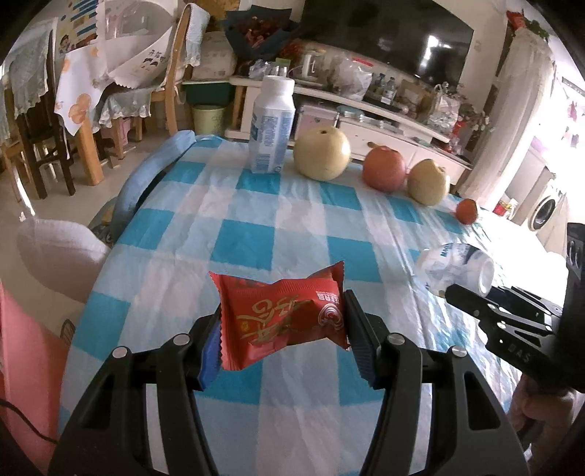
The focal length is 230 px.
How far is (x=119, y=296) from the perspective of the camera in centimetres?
14.5

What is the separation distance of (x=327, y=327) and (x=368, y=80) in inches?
52.95

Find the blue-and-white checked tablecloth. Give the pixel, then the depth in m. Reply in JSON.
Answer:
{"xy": [256, 220], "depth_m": 0.237}

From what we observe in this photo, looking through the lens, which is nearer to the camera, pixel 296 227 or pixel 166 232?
pixel 166 232

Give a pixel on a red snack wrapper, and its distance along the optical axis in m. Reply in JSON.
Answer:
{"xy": [283, 315], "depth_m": 0.093}

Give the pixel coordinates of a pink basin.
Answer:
(22, 348)

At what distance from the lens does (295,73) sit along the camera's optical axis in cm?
101.6

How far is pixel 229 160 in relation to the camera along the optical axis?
0.317 meters

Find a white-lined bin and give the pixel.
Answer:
(55, 256)

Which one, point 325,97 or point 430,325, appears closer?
point 430,325

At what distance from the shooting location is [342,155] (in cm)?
28.5

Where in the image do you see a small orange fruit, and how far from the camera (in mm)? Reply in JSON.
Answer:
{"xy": [467, 211], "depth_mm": 325}

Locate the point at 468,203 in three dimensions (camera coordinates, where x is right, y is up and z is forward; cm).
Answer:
(34.3, 6.9, 32.4)

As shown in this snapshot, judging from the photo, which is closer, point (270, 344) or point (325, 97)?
point (270, 344)

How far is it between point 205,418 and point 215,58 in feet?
4.978

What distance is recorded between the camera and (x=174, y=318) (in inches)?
5.83

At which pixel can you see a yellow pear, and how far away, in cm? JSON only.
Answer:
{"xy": [322, 154], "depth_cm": 28.0}

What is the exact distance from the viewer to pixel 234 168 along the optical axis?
304mm

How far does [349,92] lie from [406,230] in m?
1.114

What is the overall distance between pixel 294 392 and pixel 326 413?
0.093 feet

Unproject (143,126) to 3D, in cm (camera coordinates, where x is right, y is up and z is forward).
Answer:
(-110.8, 85.6, 128.5)

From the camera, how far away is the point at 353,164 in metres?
0.386

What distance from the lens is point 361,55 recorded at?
3.402 ft
